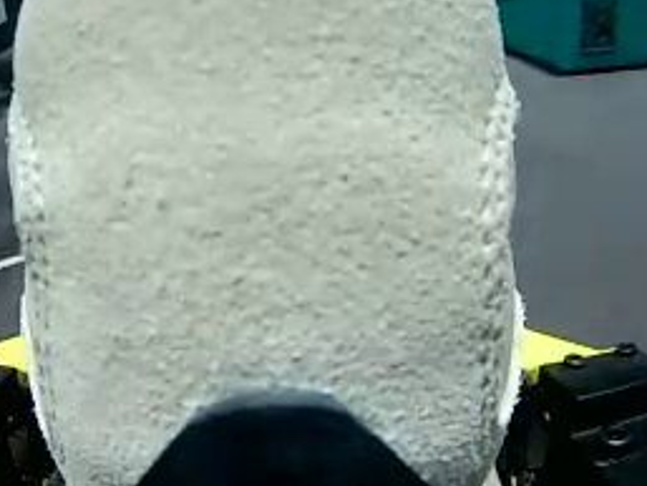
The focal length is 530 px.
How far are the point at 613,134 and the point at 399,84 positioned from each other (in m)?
0.276

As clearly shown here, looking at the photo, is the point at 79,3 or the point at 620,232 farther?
the point at 620,232

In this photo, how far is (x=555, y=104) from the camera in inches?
12.90

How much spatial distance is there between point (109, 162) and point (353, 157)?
26 millimetres

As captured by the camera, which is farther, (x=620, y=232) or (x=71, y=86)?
(x=620, y=232)

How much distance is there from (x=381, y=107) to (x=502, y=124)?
0.016 meters

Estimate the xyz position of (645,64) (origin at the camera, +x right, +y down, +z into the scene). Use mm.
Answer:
(291, -142, 394)

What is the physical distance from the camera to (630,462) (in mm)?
61

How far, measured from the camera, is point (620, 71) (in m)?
0.388

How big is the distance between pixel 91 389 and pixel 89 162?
0.027m

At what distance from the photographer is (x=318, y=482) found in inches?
2.11

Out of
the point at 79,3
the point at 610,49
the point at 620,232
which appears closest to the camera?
the point at 79,3

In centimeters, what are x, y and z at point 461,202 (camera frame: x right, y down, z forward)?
(1.6, -0.4, 5.9)

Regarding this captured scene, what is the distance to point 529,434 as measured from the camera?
3.29 inches

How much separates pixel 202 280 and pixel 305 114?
2.1cm

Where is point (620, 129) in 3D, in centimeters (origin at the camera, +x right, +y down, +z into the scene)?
(18.1, -5.9, 28.3)

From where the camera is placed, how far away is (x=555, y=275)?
17.6 centimetres

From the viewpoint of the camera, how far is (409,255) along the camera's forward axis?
2.30 inches

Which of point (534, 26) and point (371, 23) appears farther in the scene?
point (534, 26)

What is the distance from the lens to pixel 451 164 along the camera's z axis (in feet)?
0.193

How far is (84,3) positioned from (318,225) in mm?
36

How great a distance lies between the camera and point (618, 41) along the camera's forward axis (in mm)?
376

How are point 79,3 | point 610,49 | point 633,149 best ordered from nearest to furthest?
point 79,3 → point 633,149 → point 610,49
